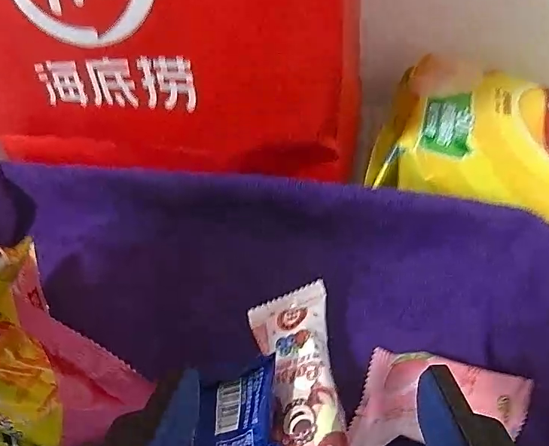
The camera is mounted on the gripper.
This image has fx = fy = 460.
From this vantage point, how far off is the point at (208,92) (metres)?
The point at (208,92) sits about 0.20 m away.
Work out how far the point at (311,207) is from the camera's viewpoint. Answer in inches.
It's about 9 in away.
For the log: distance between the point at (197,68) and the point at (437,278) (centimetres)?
Somewhere around 15 cm.
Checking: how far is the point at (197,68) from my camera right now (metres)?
It's about 0.19 m away.
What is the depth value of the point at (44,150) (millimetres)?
259 mm.
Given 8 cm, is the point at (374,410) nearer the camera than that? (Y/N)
N
